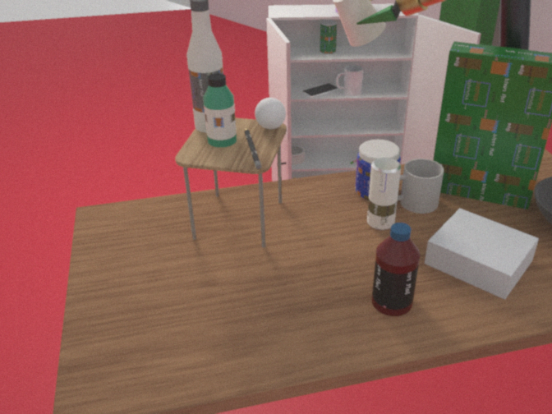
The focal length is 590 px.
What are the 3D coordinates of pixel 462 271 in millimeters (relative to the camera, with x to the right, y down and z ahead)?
(314, 109, 977)

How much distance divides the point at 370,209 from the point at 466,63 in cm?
31.5

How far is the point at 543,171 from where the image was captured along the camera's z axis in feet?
4.157

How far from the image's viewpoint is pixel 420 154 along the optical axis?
247.5cm

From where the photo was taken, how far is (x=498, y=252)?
3.161 feet

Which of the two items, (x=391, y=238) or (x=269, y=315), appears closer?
(x=391, y=238)

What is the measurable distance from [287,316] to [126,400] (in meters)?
0.269

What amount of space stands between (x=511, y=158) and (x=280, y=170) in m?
0.445

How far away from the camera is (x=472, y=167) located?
1147 millimetres

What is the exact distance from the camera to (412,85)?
2.369 meters

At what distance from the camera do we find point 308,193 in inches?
47.93

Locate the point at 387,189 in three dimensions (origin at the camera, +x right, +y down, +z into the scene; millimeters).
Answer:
(201, -32, 1049)

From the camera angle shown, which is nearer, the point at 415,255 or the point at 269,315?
the point at 415,255

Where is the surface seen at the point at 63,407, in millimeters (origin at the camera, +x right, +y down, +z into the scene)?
(-286, 271, 804)

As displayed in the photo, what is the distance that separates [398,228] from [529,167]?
399 millimetres

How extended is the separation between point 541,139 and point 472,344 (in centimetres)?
43.1

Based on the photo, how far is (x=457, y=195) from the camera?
1.193 m

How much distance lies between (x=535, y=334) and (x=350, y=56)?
5.468 ft

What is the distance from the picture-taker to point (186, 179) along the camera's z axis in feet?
3.357

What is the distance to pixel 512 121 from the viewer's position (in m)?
1.065
